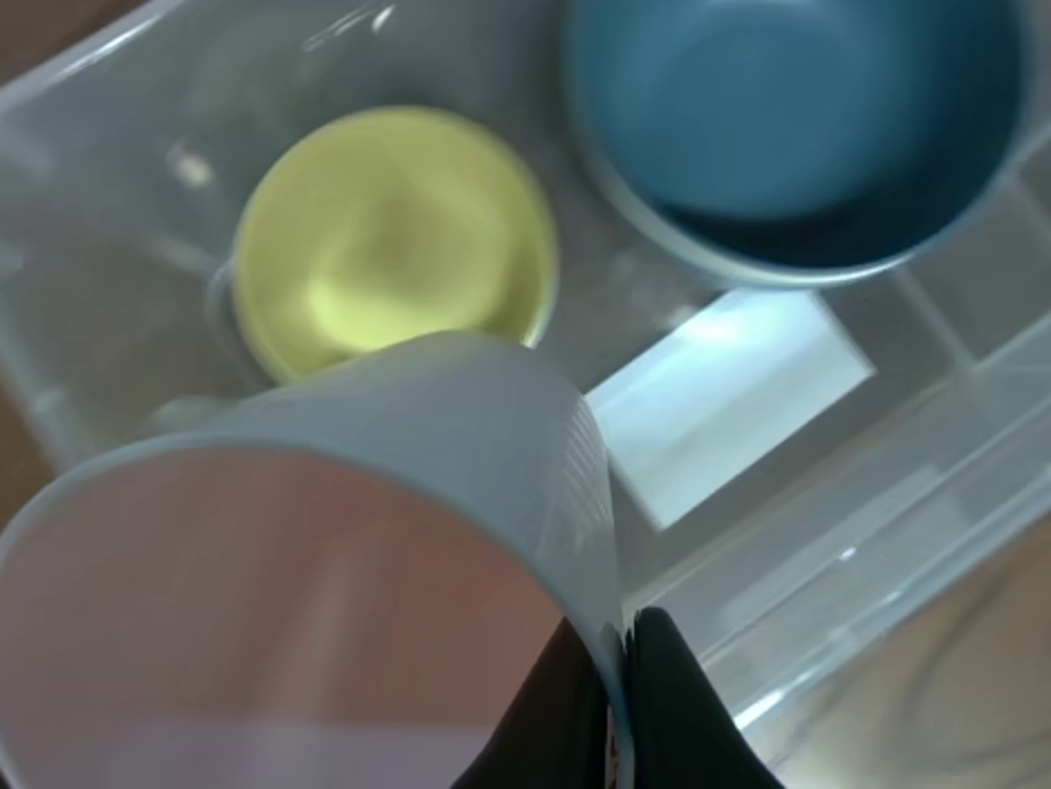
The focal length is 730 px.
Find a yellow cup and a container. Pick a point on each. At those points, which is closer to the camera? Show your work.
Yellow cup: pixel (395, 252), depth ≈ 29.3 cm
Container: pixel (1016, 353), depth ≈ 34.7 cm
Depths: 29.3 < 34.7
Closer: yellow cup
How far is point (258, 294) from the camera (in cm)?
27.7
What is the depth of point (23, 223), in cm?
35.0
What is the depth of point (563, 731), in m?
0.064
